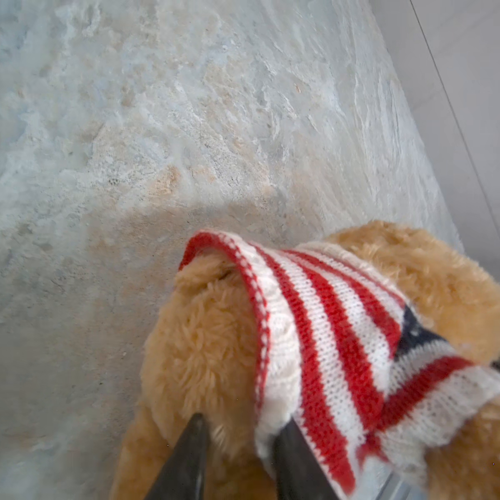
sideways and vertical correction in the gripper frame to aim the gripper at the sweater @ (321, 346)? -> 0.03 meters right / 0.03 meters up.
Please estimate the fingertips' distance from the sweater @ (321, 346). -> Around 0.04 meters.
